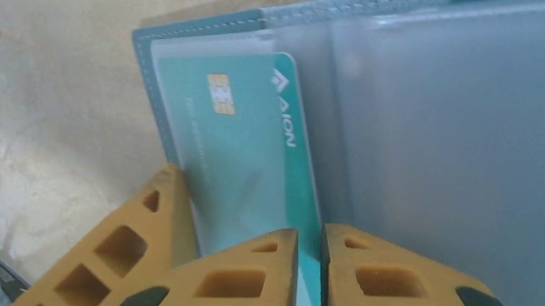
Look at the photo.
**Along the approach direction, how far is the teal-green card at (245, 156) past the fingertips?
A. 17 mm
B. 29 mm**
A. 17 mm

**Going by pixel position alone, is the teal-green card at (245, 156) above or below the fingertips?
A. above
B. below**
A. above

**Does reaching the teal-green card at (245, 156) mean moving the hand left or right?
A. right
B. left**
B. left

